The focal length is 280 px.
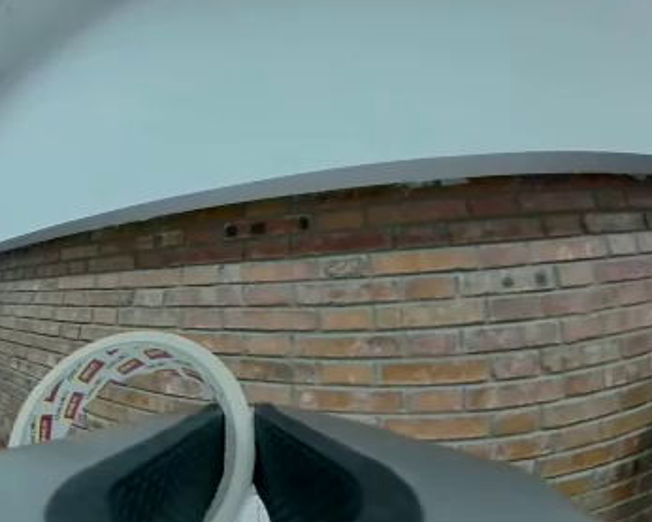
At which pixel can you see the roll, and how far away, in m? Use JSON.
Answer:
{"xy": [108, 362], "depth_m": 0.104}

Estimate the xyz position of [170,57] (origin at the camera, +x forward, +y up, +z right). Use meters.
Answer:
(0.761, 0.725, -0.492)

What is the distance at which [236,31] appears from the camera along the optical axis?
74.5cm

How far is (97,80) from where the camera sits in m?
0.811

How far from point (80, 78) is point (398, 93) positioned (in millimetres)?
1358

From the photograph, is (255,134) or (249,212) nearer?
(255,134)

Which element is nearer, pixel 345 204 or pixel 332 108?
pixel 332 108

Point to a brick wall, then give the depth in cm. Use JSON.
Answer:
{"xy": [487, 330], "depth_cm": 62.4}

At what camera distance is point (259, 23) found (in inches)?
29.10

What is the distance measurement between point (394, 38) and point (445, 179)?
391 mm

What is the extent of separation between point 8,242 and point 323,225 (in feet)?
4.298

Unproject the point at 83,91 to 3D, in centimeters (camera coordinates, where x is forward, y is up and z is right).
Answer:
(81.1, 75.4, -97.4)

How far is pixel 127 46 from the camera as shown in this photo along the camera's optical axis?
0.834 meters

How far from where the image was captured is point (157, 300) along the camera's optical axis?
2.343 ft

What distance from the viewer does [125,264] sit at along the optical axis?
75.5 cm

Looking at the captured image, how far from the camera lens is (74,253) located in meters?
0.797

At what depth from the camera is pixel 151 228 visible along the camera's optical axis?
2.531ft

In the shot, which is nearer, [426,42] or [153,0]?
[426,42]

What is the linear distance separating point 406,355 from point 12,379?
1532 mm
